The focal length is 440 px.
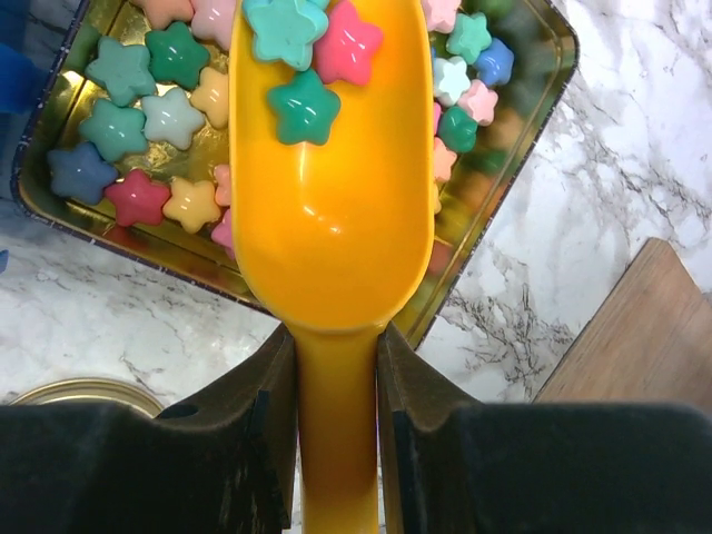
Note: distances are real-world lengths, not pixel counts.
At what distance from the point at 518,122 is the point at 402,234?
0.385 feet

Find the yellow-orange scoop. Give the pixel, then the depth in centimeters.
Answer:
[335, 189], 14.5 centimeters

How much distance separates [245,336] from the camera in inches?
9.00

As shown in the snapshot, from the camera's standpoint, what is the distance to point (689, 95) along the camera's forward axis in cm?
31.3

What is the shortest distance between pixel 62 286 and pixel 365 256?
0.463ft

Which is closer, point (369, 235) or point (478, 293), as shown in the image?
point (369, 235)

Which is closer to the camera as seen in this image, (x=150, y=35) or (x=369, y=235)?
(x=369, y=235)

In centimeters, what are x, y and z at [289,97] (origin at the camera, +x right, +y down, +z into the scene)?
(-2.2, -5.4, 13.5)

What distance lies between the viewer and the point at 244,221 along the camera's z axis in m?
0.128

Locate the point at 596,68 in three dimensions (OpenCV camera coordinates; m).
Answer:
(0.150, -0.128, 0.273)

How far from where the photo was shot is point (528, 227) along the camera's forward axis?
286 millimetres

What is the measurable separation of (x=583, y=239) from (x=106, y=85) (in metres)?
0.299

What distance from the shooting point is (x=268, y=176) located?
0.136 m

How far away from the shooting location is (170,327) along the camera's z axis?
0.695 ft

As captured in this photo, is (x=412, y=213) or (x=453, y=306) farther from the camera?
(x=453, y=306)

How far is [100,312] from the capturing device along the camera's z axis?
19.7 cm

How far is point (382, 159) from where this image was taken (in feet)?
0.466

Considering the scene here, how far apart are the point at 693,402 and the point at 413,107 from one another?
1.470 ft
